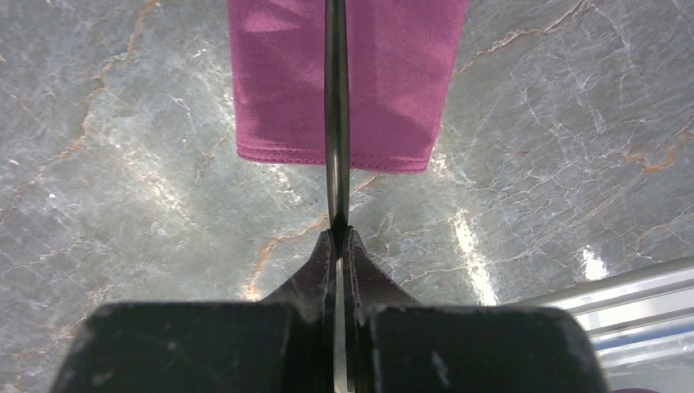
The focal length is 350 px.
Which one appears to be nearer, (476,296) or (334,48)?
(334,48)

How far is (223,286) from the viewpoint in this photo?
0.237 m

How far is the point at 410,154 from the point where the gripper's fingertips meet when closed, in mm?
47

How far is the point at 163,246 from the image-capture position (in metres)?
0.220

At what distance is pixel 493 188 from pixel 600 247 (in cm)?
8.5

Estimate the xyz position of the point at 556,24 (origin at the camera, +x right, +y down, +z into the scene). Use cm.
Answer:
(8.9, -7.3, 14.8)

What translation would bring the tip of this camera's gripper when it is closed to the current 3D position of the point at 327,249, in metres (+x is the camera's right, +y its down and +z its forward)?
(-0.004, 0.000, -0.031)

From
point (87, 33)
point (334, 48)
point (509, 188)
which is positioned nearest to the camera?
point (334, 48)

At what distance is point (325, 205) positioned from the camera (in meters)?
0.200

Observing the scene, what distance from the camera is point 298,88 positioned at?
143mm

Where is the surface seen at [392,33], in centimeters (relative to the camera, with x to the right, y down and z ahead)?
(1.8, -6.3, 13.4)

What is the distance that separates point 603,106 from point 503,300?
0.135 metres

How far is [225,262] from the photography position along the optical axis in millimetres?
225

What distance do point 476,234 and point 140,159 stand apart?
0.193m

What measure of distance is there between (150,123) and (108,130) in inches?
0.92

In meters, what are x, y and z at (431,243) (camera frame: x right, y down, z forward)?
(0.052, 0.028, 0.214)

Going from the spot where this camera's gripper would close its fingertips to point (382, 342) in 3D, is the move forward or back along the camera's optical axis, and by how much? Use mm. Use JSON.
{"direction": "back", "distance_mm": 117}

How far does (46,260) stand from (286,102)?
8.10 inches

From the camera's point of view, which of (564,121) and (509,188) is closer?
(564,121)

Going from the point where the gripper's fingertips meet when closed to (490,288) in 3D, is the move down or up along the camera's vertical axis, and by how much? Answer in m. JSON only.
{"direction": "down", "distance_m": 0.043}

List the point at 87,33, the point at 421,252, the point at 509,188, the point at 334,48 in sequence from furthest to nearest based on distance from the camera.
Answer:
1. the point at 421,252
2. the point at 509,188
3. the point at 87,33
4. the point at 334,48

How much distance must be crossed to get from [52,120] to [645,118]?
291 millimetres

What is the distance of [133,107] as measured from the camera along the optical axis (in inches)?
6.75

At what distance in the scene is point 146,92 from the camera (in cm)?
16.7

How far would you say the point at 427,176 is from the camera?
0.189m

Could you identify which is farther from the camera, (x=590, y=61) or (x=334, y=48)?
(x=590, y=61)

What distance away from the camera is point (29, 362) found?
0.958 feet
